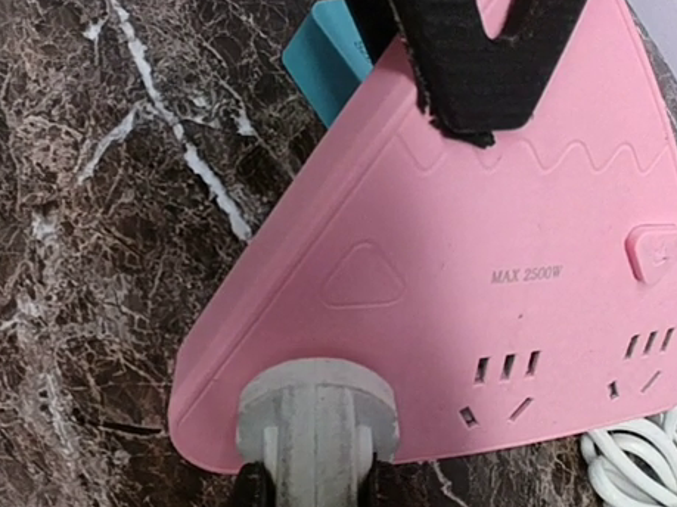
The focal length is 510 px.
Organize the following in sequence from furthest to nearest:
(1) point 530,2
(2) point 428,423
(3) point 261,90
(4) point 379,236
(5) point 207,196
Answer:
(3) point 261,90 → (5) point 207,196 → (2) point 428,423 → (4) point 379,236 → (1) point 530,2

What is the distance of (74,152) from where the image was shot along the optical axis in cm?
14.9

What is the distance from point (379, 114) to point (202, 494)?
12.1 cm

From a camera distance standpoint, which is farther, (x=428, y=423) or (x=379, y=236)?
(x=428, y=423)

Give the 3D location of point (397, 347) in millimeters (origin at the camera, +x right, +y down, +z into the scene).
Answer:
(11, 18, 96)

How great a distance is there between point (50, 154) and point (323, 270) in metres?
0.11

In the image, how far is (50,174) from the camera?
144 mm

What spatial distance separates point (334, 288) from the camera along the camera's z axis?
8.9cm

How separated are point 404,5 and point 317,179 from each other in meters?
0.04

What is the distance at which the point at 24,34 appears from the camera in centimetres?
15.1

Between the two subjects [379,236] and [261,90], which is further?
[261,90]

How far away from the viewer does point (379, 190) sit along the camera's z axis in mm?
82

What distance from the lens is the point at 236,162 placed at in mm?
176

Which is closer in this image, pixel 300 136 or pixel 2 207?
pixel 2 207

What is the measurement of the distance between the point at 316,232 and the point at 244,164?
3.98 inches

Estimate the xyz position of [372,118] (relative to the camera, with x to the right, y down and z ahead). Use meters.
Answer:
(0.006, -0.022, 0.081)

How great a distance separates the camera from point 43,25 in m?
0.15

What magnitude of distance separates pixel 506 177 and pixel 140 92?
0.452 feet

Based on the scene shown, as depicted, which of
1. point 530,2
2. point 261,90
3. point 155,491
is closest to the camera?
point 530,2

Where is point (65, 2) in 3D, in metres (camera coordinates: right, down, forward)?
(-0.107, -0.099, 0.162)

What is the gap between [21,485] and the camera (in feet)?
0.37

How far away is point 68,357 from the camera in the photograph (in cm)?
13.1

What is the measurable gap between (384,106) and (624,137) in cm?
4.7
